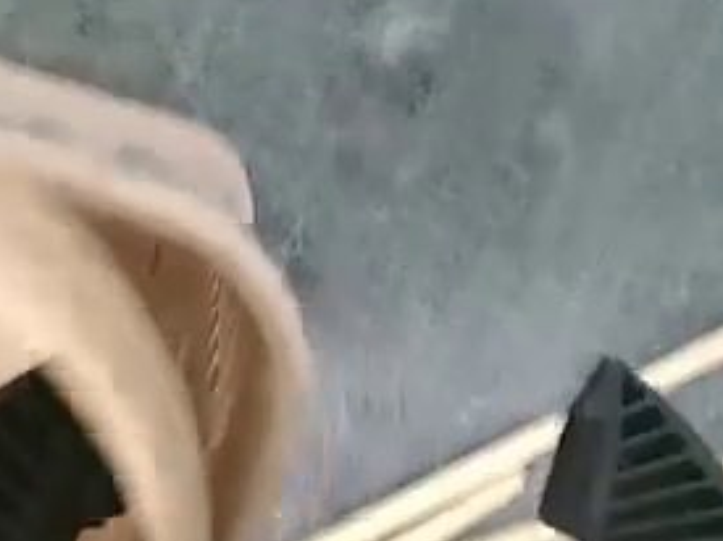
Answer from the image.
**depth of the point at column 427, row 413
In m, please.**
Somewhere near 0.270 meters.

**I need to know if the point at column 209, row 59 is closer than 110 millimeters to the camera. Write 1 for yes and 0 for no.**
0

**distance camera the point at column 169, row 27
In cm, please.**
25.6 centimeters.

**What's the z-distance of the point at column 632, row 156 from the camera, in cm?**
Approximately 27.1 centimeters.

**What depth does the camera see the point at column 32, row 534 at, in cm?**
I'd say 10.0 centimeters.

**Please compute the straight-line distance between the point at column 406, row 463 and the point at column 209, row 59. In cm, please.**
Around 9.9 centimeters, point to point.

